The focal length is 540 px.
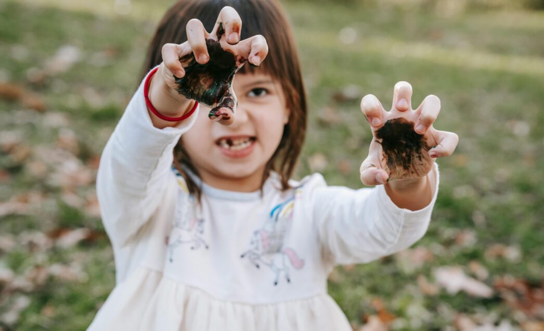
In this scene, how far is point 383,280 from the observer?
2.53 m

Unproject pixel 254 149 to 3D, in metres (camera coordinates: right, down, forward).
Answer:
(-0.05, -0.05, 1.58)

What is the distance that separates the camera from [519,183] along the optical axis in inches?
131

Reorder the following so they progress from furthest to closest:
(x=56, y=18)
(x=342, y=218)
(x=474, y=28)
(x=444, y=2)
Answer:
1. (x=444, y=2)
2. (x=474, y=28)
3. (x=56, y=18)
4. (x=342, y=218)

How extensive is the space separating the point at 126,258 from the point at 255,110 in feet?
1.93

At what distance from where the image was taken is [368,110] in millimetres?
1125

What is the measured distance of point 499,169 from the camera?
352 cm

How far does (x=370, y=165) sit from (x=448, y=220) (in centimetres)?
204

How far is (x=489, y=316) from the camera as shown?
7.67 feet

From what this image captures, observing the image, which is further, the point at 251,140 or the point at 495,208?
the point at 495,208

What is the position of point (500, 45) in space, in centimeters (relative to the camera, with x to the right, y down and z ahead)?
(280, -147, 666)

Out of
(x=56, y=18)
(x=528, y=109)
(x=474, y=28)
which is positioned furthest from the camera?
(x=474, y=28)

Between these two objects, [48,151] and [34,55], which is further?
[34,55]

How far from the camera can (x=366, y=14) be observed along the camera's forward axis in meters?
7.94

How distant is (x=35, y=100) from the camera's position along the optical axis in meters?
3.78

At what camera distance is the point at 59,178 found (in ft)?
9.95

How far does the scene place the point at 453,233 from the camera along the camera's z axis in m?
2.88

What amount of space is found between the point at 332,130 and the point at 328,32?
9.68 feet

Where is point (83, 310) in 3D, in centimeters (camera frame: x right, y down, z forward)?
(-77, 59, 221)

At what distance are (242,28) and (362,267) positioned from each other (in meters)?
1.43

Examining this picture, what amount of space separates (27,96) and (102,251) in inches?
71.2

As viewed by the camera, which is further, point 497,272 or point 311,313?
point 497,272

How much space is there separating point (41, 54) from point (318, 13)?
4.10m
